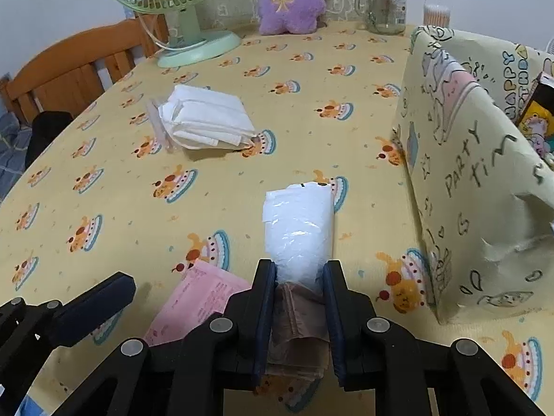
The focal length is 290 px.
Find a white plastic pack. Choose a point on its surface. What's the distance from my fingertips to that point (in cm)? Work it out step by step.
Where the fingertips would meet: at (301, 277), depth ≈ 12.9 cm
White plastic pack: at (296, 216), depth ≈ 13.5 cm
Ahead = object depth - fingertip depth = 13.5 - 12.9 = 0.6 cm
Right of the fingertips ≈ -0.2 cm
Down from the fingertips ≈ -2.7 cm
Total distance = √(ahead² + right² + down²) = √(0.6² + (-0.2)² + (-2.7)²) = 2.8 cm
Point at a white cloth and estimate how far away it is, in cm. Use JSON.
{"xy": [197, 116], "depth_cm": 20.9}
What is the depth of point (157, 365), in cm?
6.4
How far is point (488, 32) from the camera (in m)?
0.525
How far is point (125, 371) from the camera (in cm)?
5.5
